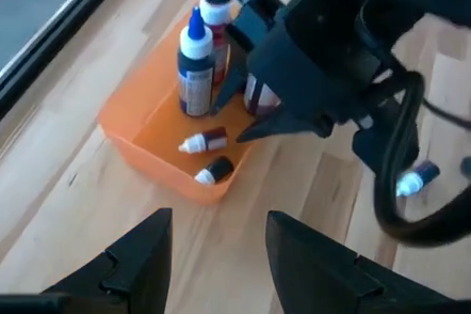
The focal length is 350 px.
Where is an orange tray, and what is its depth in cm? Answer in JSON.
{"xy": [145, 123], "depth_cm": 36.0}
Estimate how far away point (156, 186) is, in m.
0.330
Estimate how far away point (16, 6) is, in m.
1.645
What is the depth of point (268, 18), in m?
0.223
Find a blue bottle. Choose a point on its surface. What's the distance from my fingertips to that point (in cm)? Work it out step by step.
Where the fingertips would meet: pixel (226, 228), depth ≈ 11.0 cm
Blue bottle: pixel (195, 58), depth ≈ 29.2 cm
Ahead = object depth - fingertip depth = 29.2 - 11.0 = 18.2 cm
Right of the fingertips ≈ -0.9 cm
Down from the fingertips ≈ -11.1 cm
Total distance = √(ahead² + right² + down²) = √(18.2² + (-0.9)² + (-11.1)²) = 21.3 cm
